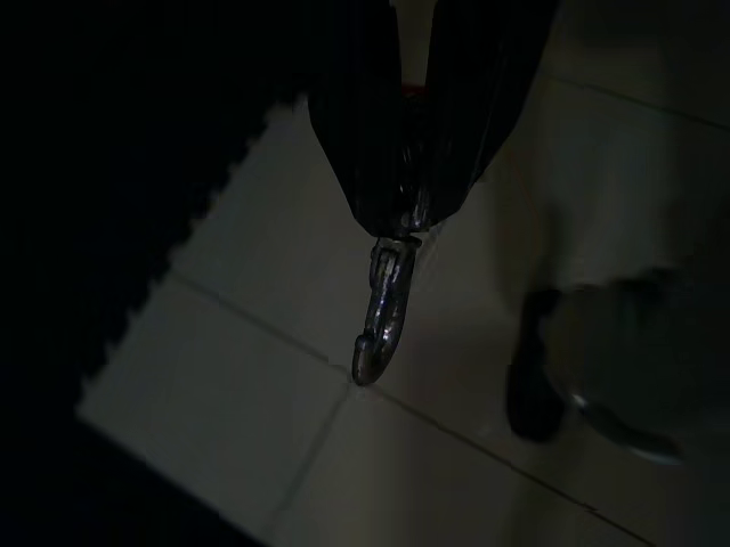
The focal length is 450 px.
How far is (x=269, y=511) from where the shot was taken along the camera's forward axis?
0.62m

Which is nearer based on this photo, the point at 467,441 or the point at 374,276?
the point at 374,276

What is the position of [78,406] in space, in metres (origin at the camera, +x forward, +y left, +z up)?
(0.717, 0.453, -0.199)

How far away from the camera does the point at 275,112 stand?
82.7 cm

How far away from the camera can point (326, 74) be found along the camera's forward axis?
0.230ft

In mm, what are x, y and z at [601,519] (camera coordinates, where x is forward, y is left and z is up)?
(547, -284, -288)

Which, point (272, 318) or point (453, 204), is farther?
point (272, 318)

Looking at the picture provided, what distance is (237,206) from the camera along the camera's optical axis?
0.79 metres

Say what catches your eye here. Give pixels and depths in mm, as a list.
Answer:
- key clip [381, 310]: 99 mm

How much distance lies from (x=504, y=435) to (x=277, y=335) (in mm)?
349

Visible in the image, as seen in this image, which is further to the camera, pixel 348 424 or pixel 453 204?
pixel 348 424

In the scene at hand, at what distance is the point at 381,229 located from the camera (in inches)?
3.55

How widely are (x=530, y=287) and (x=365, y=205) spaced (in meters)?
0.60

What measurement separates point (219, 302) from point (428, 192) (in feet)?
2.28

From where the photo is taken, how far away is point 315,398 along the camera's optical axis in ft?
2.13

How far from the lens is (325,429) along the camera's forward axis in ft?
2.08

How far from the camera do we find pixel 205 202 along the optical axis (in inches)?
30.96

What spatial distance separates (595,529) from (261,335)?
0.51 meters
